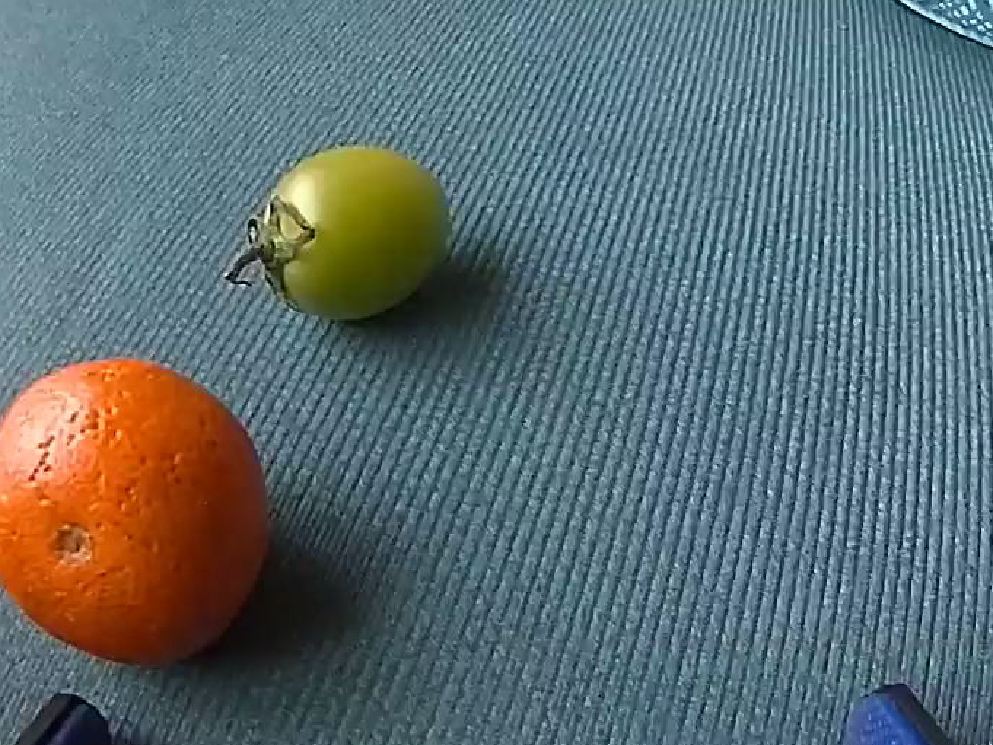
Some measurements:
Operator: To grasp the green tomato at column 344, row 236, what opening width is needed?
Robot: Something like 2.8 cm.
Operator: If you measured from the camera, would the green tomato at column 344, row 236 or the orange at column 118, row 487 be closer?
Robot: The orange is nearer the lens.
